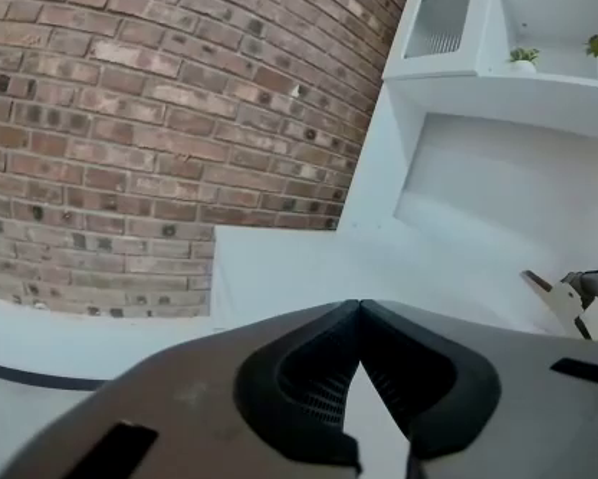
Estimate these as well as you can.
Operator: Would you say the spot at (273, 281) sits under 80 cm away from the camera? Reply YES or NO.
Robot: YES
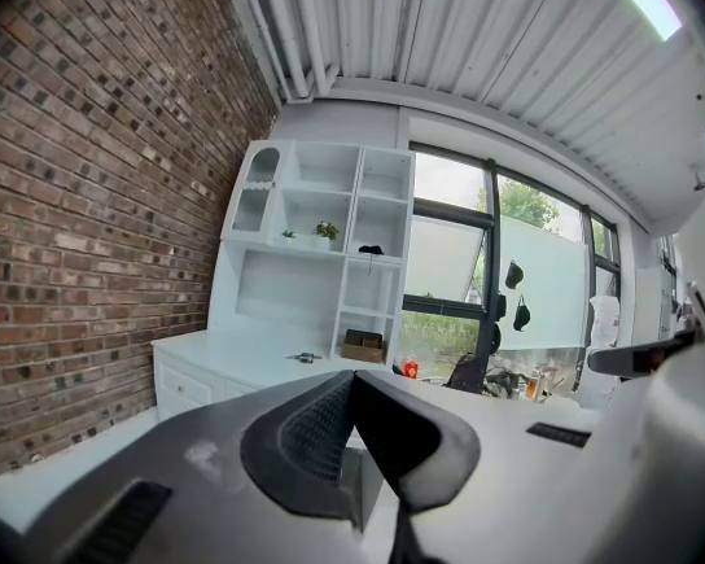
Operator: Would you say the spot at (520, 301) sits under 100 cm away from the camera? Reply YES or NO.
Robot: NO
